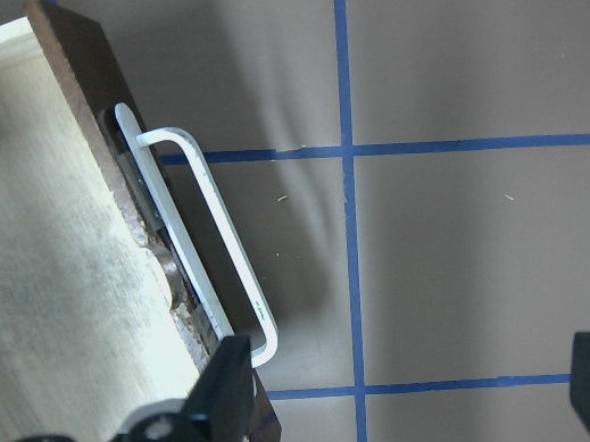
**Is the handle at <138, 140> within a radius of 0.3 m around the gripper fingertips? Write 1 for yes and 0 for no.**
1

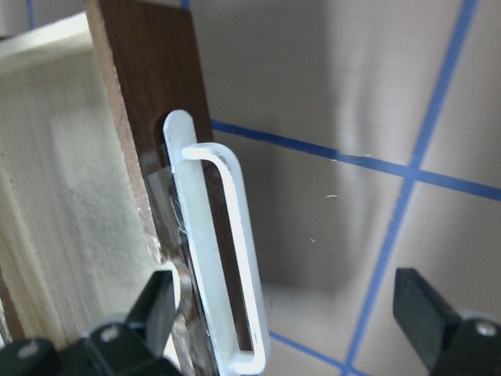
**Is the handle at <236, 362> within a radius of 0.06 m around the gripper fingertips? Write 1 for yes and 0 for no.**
0

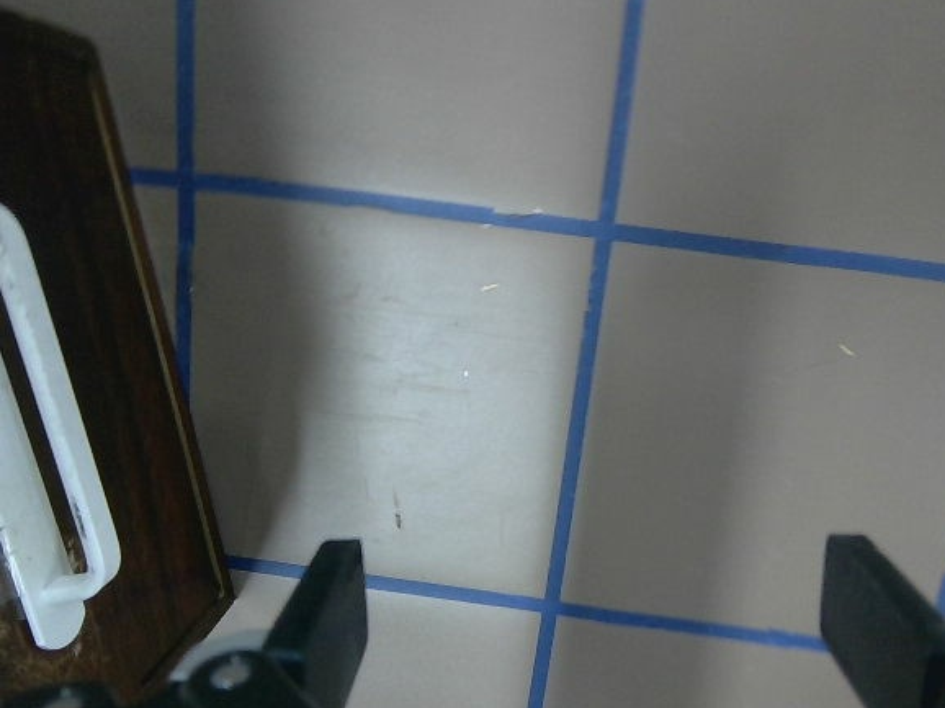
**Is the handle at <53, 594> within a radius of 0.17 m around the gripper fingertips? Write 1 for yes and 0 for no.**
0

